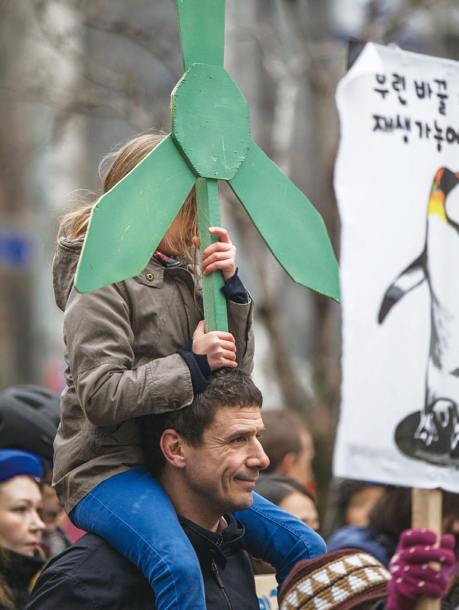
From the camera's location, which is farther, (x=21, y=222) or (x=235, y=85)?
(x=21, y=222)

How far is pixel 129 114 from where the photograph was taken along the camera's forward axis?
1672cm

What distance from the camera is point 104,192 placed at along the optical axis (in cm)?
544

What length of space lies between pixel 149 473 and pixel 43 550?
257 cm

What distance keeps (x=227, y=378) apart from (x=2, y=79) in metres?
15.9

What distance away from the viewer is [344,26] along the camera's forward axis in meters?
23.4

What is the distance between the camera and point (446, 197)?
7.48 m

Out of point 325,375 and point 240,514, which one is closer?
point 240,514

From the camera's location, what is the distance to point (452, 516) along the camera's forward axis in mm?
8383

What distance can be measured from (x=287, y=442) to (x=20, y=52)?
1922 centimetres

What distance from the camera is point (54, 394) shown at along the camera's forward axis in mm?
8484

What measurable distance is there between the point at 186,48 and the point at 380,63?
93.5 inches

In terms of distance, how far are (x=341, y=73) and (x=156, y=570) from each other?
41.9ft

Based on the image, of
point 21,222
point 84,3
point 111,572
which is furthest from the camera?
point 21,222

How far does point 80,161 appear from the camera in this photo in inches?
1089

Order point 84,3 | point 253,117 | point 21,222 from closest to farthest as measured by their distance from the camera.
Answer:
point 84,3 → point 253,117 → point 21,222

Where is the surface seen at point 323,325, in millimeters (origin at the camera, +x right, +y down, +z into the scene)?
(953, 204, 18000)

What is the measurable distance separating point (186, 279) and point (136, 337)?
1.26 feet

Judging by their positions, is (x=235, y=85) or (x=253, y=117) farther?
(x=253, y=117)

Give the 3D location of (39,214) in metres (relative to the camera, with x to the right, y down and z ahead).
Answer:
(-3.49, -1.67, 32.72)

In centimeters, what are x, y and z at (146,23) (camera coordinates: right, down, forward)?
(-119, -401, 2541)

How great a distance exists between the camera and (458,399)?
7117 mm

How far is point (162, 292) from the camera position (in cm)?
535
